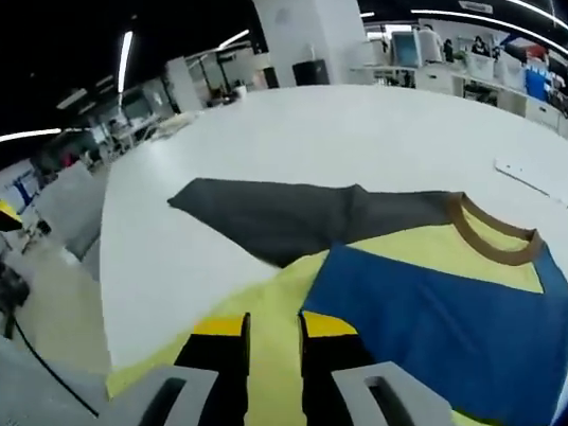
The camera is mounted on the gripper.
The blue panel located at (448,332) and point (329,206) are 8 inches apart.
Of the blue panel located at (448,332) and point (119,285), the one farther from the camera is point (119,285).
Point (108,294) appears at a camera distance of 9 inches.
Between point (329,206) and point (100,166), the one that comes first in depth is point (329,206).
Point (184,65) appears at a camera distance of 181 inches.
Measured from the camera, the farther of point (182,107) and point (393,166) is point (182,107).
